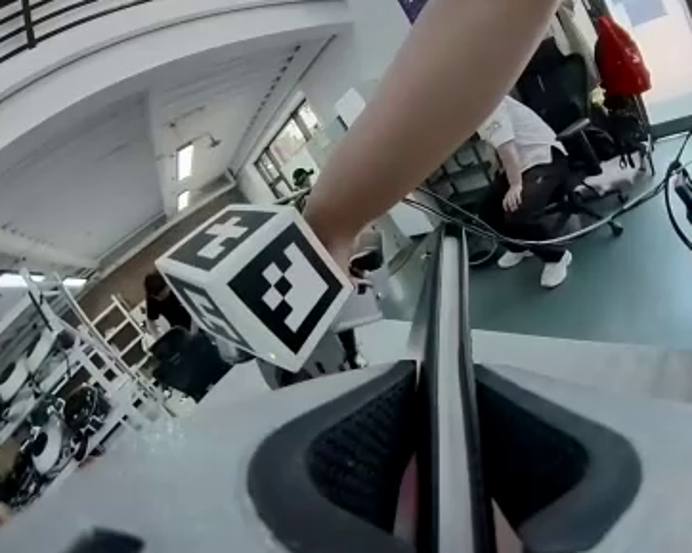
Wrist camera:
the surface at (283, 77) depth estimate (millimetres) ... 3526
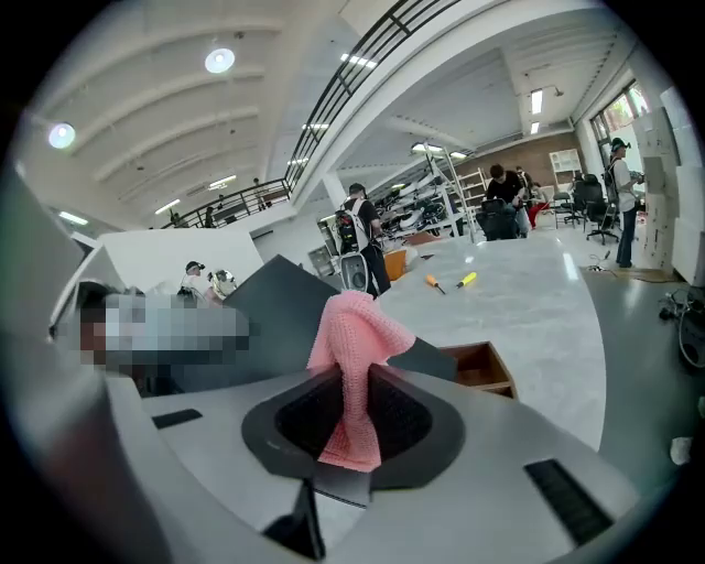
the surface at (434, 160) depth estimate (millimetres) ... 1593
